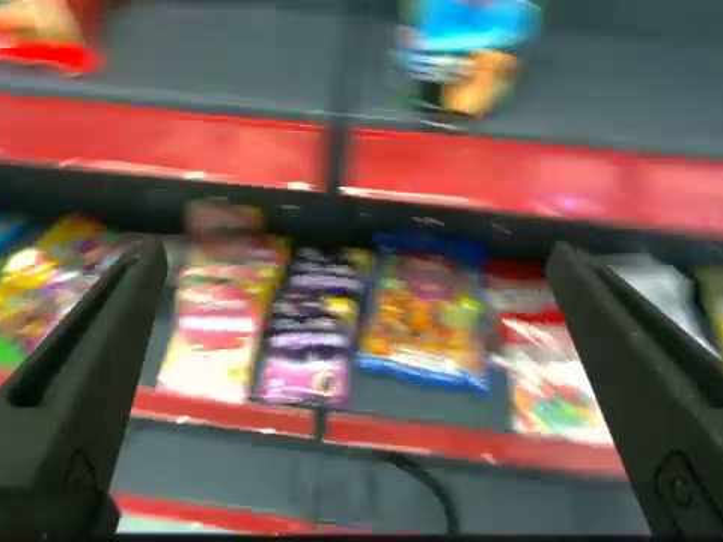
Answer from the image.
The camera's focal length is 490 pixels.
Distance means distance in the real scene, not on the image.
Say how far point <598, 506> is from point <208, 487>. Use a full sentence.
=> The direct distance between point <598, 506> and point <208, 487> works out to 723 mm.
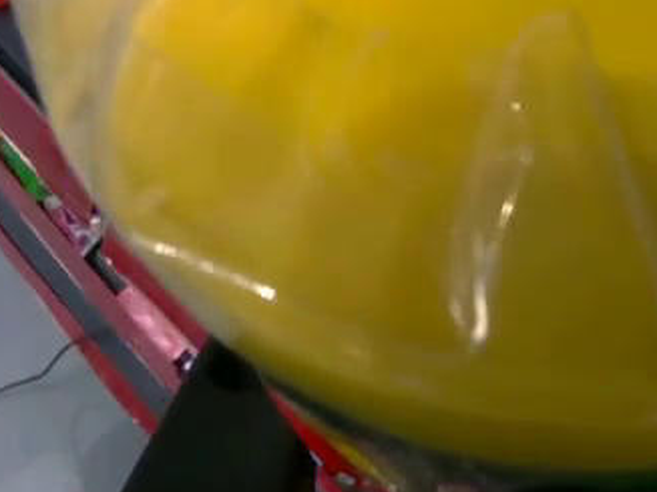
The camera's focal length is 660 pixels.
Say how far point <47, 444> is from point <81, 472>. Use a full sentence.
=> The direct distance between point <47, 444> and point <81, 472> works out to 82 mm.
